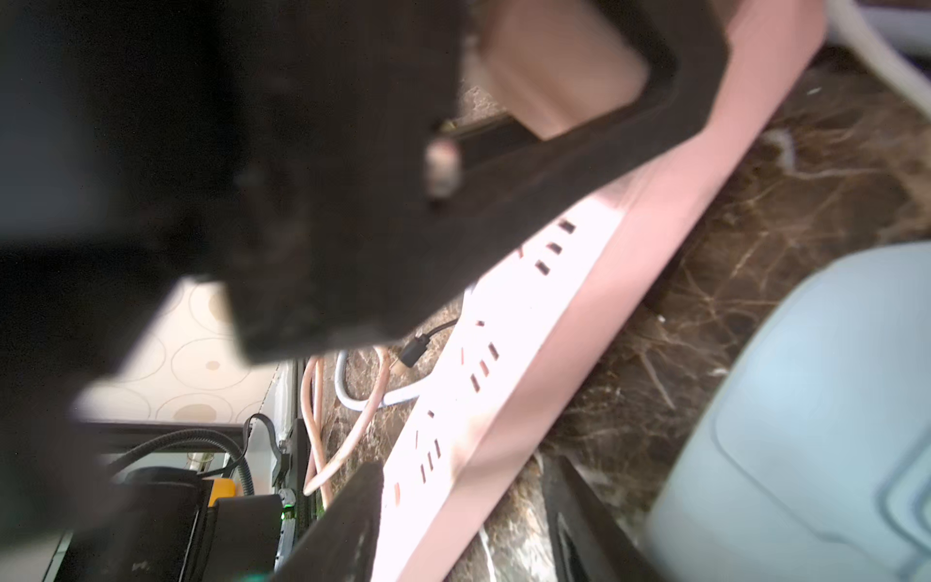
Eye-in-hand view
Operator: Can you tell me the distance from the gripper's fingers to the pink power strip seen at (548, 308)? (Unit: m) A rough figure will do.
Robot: 0.05 m
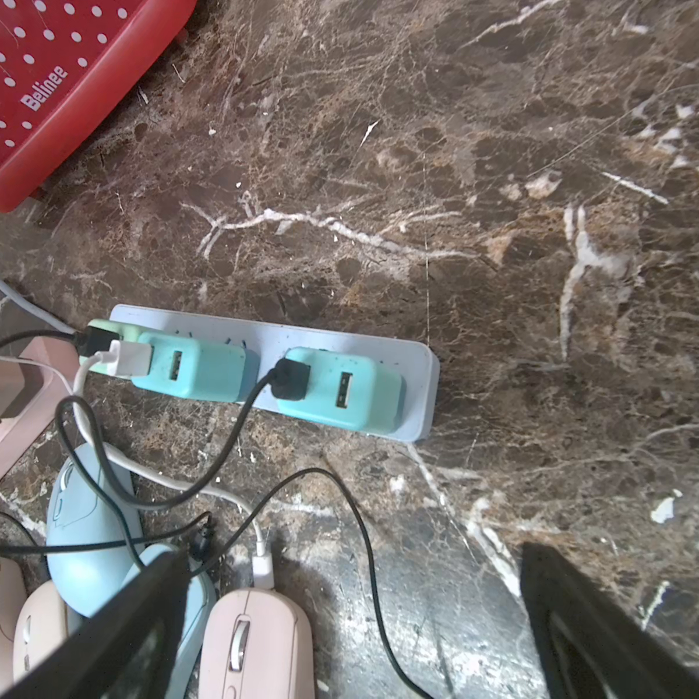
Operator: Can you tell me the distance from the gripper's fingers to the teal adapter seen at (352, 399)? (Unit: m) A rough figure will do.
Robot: 0.06 m
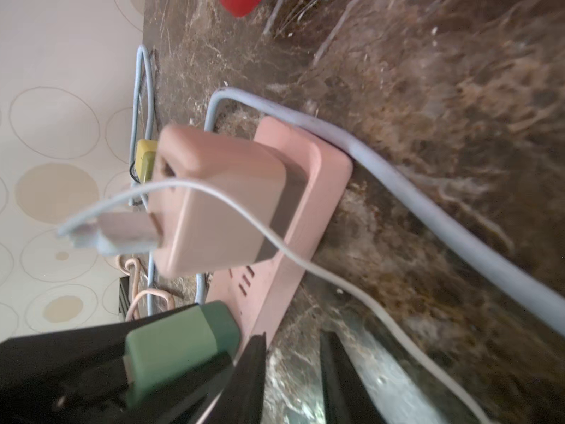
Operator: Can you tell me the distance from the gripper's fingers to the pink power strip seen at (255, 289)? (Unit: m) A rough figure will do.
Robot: 0.03 m
